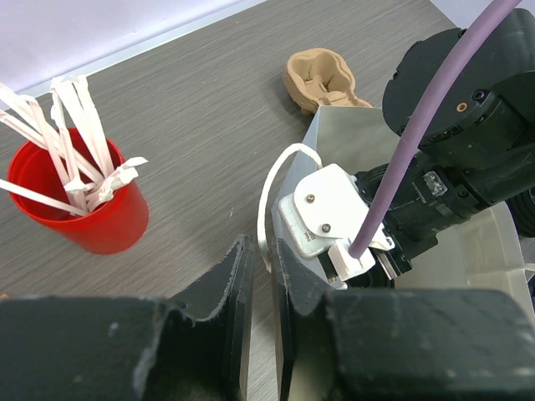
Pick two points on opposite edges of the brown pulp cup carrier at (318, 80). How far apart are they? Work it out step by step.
Real span ~ 11.5 cm
Opposite edges: (285, 84), (353, 76)
Span in pixels = sqrt((353 - 285)**2 + (84 - 76)**2) = 68 px
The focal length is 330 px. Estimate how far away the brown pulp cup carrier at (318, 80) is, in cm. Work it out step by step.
Distance = focal length * real span / span in pixels = 330 * 11.5 / 68 = 55.8 cm
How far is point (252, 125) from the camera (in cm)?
55.3
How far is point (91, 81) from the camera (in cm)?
53.3
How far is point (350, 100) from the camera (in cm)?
53.3
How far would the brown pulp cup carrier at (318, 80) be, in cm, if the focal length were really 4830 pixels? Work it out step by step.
Distance = focal length * real span / span in pixels = 4830 * 11.5 / 68 = 816.8 cm
